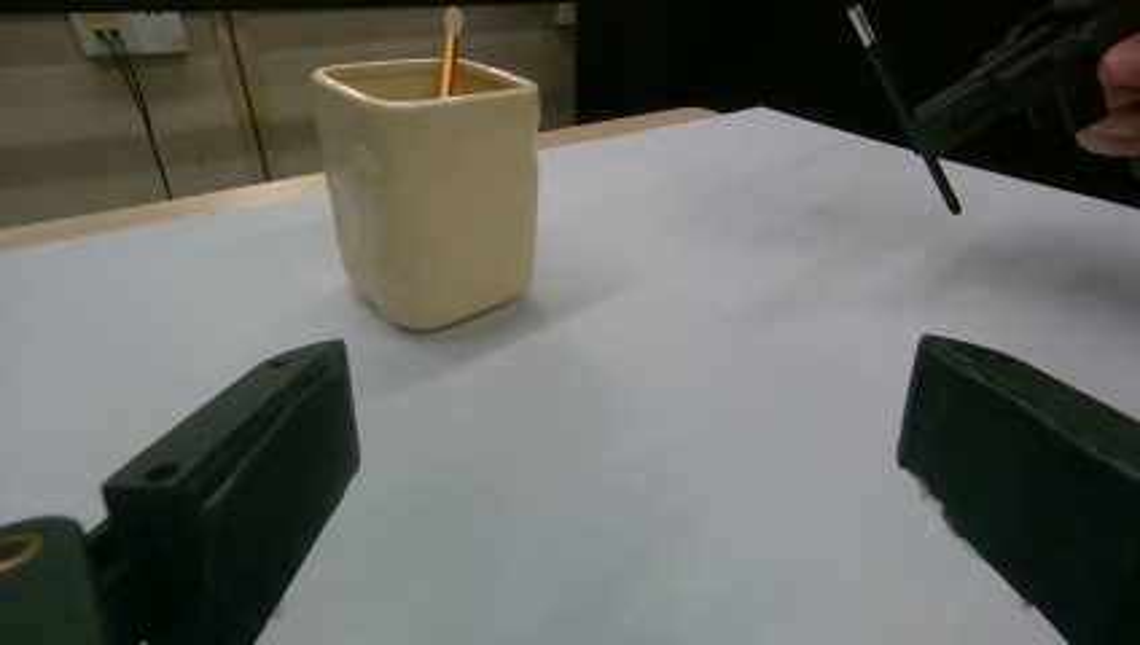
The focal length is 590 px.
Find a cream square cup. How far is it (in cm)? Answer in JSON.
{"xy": [428, 154], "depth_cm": 23.3}
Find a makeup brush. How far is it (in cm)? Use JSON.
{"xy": [444, 65], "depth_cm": 29.4}
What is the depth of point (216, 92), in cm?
126.7
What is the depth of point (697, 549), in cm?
19.5
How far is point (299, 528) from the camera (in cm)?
7.4
